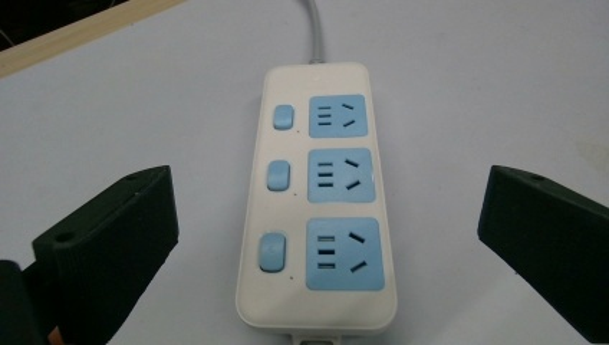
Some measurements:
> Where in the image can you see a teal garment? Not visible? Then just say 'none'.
none
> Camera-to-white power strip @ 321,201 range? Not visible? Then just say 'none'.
15.8cm
